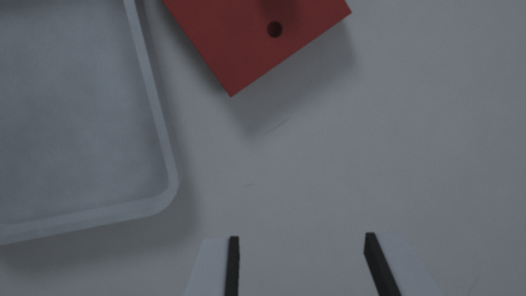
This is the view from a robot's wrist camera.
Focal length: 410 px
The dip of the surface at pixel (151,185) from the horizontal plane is 0 deg.
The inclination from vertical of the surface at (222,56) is 90 deg.
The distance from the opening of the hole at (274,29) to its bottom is 0.3 inches.
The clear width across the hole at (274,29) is 0.3 inches.
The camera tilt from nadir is 14 deg.
